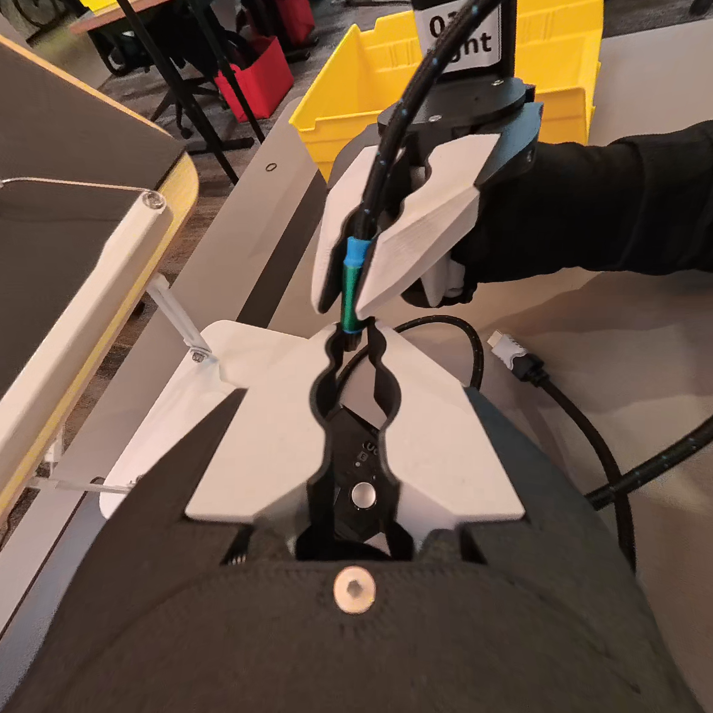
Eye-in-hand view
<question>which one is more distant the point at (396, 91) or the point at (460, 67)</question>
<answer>point at (396, 91)</answer>
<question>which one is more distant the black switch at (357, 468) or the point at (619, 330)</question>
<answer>point at (619, 330)</answer>
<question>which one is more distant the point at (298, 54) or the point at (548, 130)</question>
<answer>point at (298, 54)</answer>
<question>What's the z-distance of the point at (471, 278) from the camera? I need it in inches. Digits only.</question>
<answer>9</answer>
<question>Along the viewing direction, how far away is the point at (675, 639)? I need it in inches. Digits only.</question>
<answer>7</answer>
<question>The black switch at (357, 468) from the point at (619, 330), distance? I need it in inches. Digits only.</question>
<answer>9</answer>
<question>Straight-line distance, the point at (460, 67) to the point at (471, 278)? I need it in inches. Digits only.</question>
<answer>4</answer>
